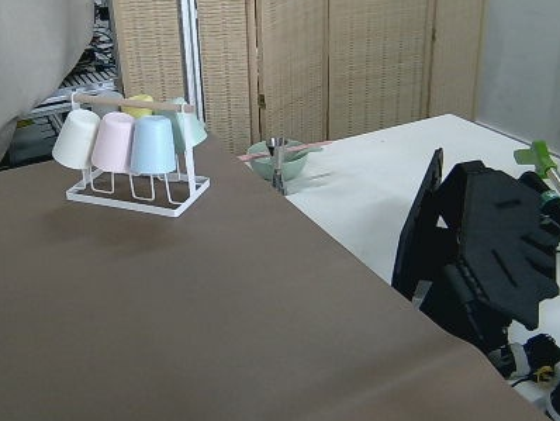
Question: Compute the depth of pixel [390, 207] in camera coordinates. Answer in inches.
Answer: approximately 50.6 in

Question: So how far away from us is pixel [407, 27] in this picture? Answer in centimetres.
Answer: approximately 227.7 cm

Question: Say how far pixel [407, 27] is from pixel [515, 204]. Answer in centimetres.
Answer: approximately 145.9 cm

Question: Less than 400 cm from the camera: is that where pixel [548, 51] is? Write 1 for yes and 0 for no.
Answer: 1

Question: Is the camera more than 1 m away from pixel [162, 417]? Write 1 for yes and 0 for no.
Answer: 0

